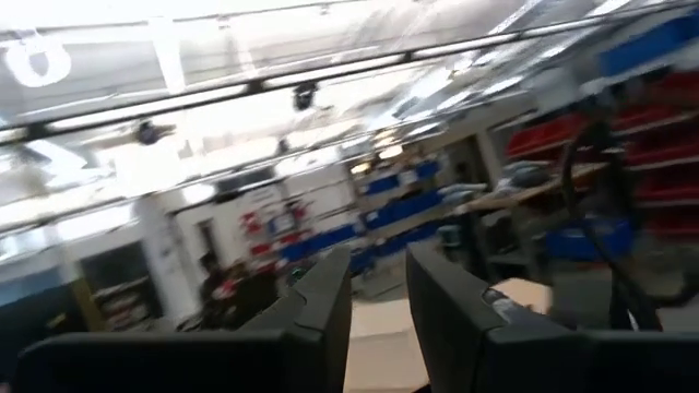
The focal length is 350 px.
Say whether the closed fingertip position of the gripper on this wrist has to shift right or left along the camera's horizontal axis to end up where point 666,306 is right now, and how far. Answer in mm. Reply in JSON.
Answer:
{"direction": "right", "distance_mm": 2186}

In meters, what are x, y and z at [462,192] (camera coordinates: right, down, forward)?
(1.205, -0.076, 3.841)

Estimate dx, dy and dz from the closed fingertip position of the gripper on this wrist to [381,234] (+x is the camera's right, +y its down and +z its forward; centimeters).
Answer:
(42.5, 48.1, 502.4)

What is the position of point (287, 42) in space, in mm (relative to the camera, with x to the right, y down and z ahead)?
(-631, -1556, 3472)

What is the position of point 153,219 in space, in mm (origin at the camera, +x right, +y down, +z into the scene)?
(-2544, 261, 4505)

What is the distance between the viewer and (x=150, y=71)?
308.9 cm

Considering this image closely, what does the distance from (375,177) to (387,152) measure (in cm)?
46.9

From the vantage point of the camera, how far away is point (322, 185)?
209.23 inches

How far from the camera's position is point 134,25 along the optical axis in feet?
8.422

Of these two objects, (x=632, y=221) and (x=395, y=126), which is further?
(x=395, y=126)

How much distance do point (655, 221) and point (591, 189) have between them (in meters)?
0.571

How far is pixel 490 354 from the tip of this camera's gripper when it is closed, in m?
0.052

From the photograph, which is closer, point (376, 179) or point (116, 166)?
point (116, 166)

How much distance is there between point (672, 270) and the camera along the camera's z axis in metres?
2.809

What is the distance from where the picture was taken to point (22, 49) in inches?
88.62

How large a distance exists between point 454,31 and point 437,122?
1.524m

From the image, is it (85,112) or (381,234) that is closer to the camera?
(85,112)

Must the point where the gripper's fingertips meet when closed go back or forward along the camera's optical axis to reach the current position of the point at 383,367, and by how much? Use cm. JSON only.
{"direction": "forward", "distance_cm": 112.2}

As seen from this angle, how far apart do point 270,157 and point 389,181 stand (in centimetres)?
184.1

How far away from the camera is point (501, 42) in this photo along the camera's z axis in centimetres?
316.9

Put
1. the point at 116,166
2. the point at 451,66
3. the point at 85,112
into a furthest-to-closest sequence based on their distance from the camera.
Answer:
1. the point at 451,66
2. the point at 116,166
3. the point at 85,112

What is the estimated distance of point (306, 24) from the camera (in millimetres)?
3331

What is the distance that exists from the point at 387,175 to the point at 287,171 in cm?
153.3

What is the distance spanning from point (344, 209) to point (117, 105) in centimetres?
362.8

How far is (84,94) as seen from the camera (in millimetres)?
3002

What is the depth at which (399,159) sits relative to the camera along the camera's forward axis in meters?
5.617

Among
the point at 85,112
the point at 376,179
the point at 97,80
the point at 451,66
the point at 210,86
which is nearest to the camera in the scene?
the point at 85,112
